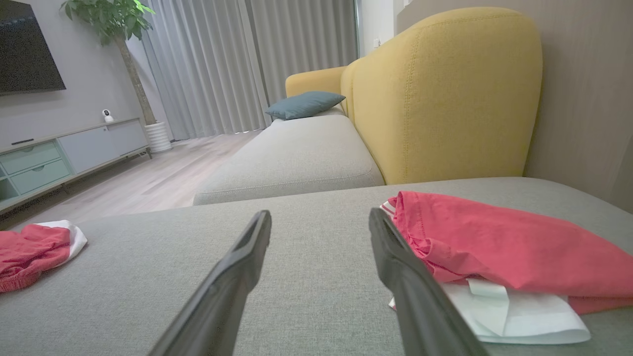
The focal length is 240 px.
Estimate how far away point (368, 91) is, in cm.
92.0
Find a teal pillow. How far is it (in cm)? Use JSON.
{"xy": [304, 105], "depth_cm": 167.8}
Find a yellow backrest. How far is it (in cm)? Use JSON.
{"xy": [447, 82], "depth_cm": 48.3}
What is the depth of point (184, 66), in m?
3.48
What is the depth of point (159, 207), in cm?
149.3
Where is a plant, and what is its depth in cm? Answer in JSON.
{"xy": [113, 16], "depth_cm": 255.7}
